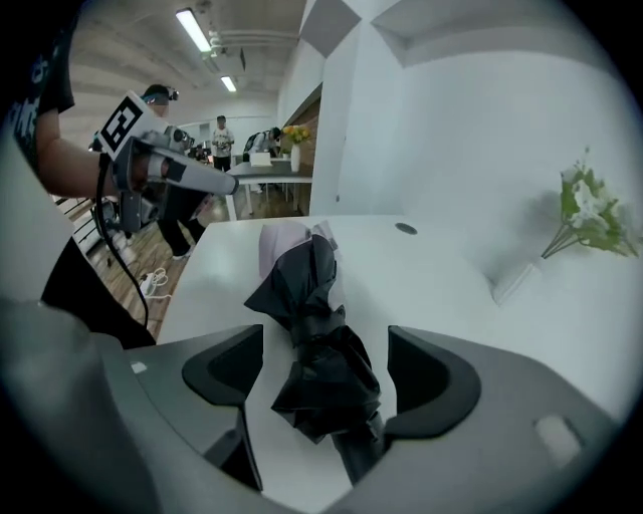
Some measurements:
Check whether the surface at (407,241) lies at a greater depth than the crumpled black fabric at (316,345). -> Yep.
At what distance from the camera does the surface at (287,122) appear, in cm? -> About 225.9 cm.
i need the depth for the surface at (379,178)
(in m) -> About 0.572 m.
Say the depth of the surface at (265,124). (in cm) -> About 350.8 cm.
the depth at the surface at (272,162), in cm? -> About 157.5 cm.
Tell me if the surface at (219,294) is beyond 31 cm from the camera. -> Nope.
